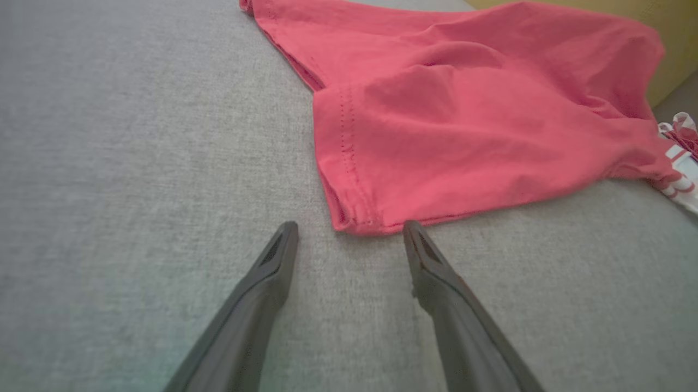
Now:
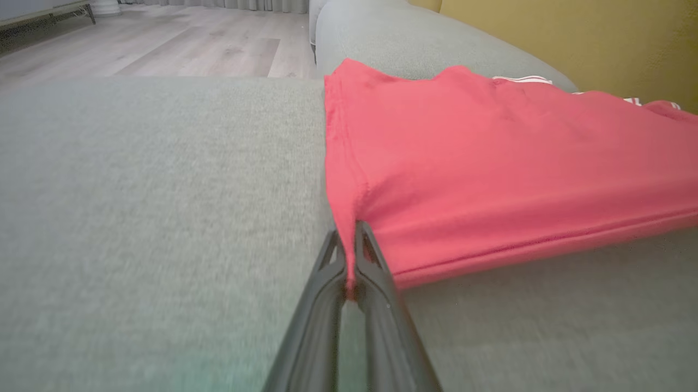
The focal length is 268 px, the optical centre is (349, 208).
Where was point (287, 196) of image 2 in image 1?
[233, 83]
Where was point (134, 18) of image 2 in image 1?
out of view
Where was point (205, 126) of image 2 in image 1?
[153, 15]
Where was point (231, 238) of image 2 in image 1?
[169, 106]
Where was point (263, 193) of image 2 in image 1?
[208, 76]
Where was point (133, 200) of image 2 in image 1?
[67, 64]
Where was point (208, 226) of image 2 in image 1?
[146, 94]
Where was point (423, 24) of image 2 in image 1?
out of view
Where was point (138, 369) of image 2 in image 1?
[59, 196]
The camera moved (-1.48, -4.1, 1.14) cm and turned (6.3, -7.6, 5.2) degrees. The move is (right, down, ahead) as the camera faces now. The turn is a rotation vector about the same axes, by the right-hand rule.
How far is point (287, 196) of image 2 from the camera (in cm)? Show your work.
Match in image 1: (233, 83)
Lens distortion: small
Without the rotation = (233, 83) rotated by (-6.3, 7.6, -5.2) degrees = (268, 131)
Disparity in y = 131 - 196 = -65 px
Pixels from centre = 131 - 208 = -77 px
Depth = (focal length * move down - pixels from centre * move ahead) / disparity = (268 * (-4.1) - (-77) * 1.14) / (-65) = (-1098.8 - (-87.78)) / (-65) = -1011.02 / (-65) = 15.6 cm
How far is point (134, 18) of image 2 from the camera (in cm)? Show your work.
Match in image 1: out of view, so can't triangulate
Depth by eye: about 214.5 cm
